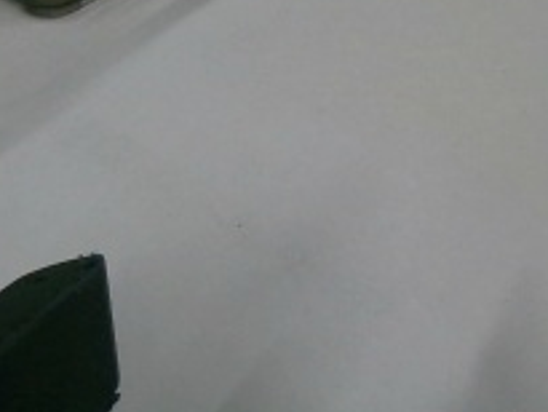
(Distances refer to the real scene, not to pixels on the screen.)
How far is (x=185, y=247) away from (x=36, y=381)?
8.0 centimetres

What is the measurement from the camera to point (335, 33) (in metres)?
0.212

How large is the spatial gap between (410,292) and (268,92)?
82mm

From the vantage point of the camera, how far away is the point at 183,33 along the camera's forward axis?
0.207 metres

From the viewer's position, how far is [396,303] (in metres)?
0.141

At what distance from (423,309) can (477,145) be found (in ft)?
0.210

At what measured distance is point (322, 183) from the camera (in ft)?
0.544

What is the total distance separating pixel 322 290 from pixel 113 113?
84 mm

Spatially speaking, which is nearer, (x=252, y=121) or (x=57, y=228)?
(x=57, y=228)

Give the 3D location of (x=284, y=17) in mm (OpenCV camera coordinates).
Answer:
(5, -68, 216)

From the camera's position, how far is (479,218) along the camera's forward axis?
6.27 inches

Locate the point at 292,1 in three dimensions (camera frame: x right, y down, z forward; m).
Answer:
(0.008, -0.076, 0.222)

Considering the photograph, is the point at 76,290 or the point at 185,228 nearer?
the point at 76,290

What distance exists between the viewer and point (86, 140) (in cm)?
17.3

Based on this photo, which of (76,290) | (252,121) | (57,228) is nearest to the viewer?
(76,290)

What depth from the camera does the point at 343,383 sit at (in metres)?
0.128

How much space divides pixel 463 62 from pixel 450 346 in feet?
0.373

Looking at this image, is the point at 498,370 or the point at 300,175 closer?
the point at 498,370

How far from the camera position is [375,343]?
0.134m

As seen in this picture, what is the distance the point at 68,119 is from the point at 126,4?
59 mm

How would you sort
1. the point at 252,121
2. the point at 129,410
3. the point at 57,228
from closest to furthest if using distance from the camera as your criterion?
the point at 129,410, the point at 57,228, the point at 252,121

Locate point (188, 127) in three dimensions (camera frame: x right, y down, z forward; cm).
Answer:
(-2.5, -2.3, 17.8)

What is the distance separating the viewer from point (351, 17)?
218mm
